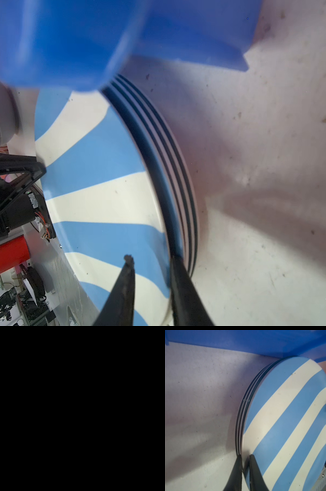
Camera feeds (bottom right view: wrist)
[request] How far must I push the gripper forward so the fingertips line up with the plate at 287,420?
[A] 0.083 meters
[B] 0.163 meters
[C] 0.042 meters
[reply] [C]
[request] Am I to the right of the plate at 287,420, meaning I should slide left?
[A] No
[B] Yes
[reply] [A]
